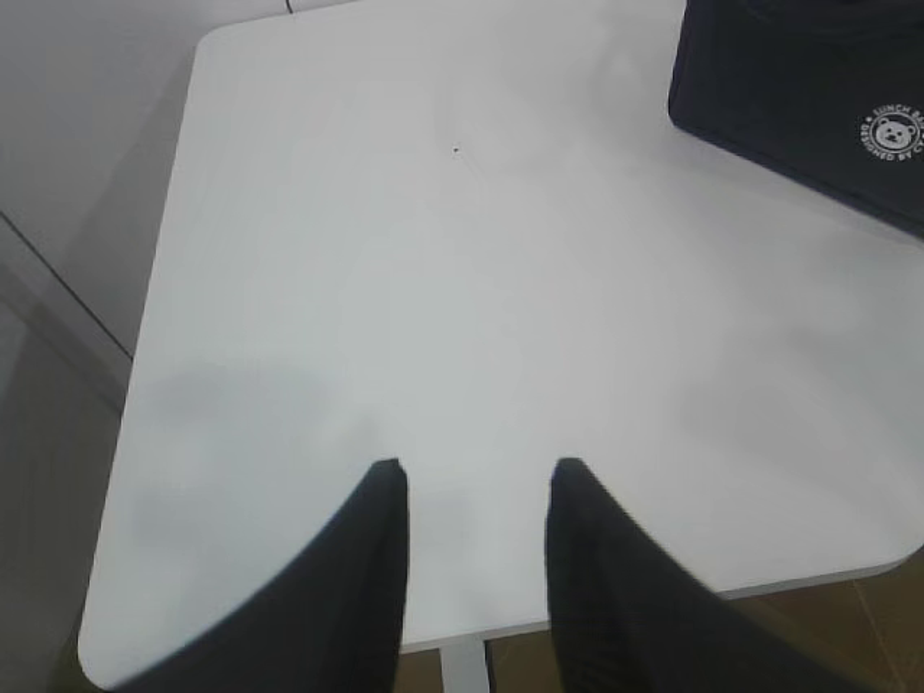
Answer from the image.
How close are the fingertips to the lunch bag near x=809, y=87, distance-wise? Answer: Approximately 35.5 cm
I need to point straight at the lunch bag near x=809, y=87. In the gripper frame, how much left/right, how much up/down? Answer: Right by 17.9 cm, then up by 5.6 cm
